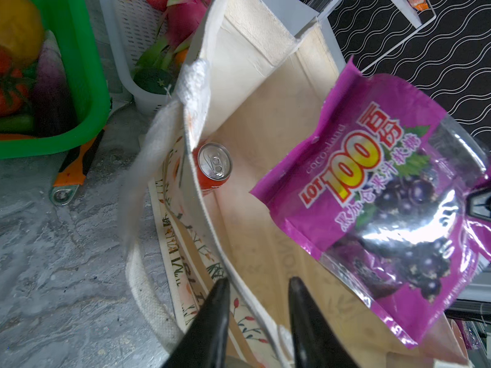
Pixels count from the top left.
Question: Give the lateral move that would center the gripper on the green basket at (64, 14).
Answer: left: 0.260 metres

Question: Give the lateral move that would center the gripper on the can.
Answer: left: 0.062 metres

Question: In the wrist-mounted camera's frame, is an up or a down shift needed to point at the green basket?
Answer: up

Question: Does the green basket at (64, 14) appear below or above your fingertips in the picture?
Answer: above

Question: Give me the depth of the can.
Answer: approx. 0.290 metres

